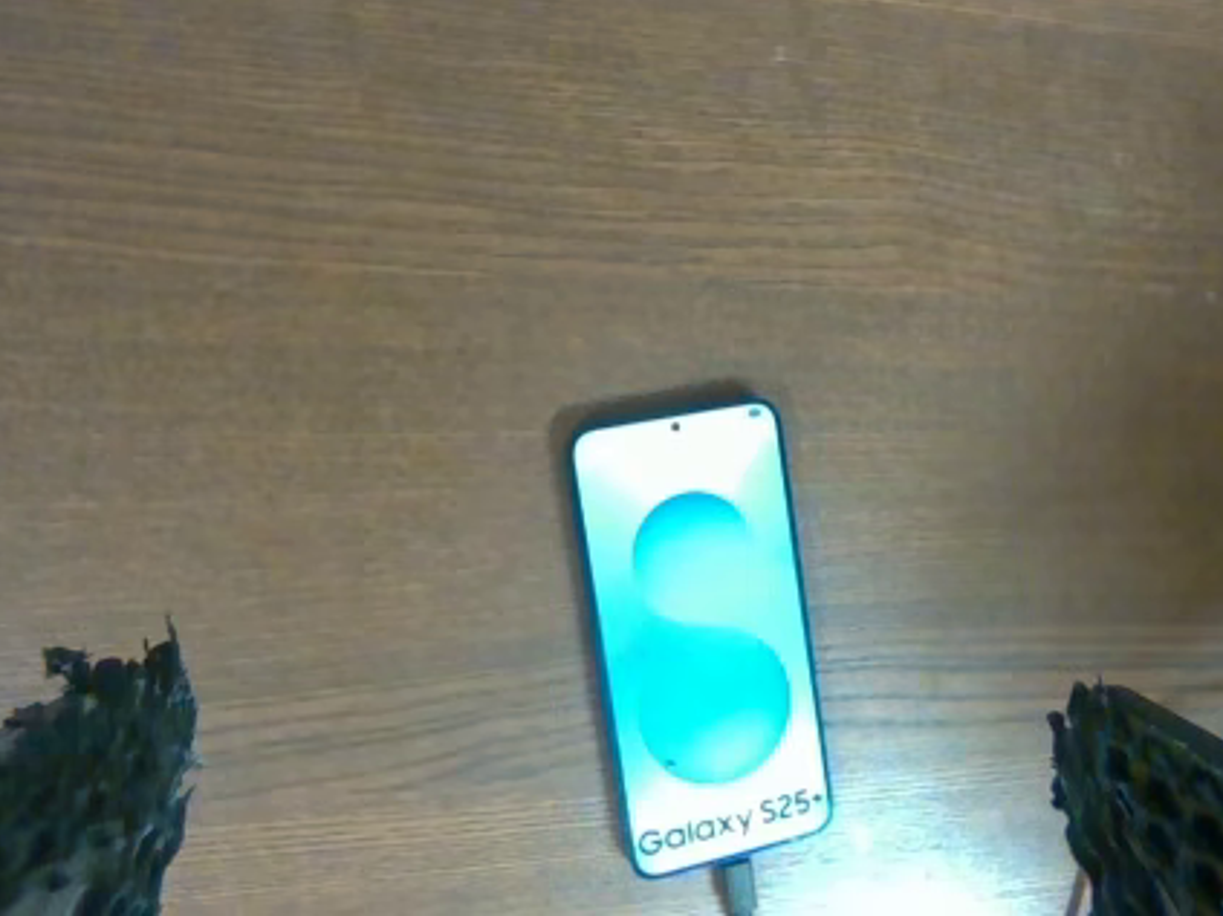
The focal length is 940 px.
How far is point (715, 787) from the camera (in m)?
0.324
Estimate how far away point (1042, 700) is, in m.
0.367
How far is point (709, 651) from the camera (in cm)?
32.2
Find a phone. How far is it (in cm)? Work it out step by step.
Pixel: (677, 478)
Opposite edges: (670, 415), (736, 852)
Apparent size = √((736 − 670)² + (852 − 415)²) = 442 px
Actual size ≈ 15.6 cm
Distance = focal length × actual size / apparent size = 940 × 15.6 / 442 = 33.2 cm
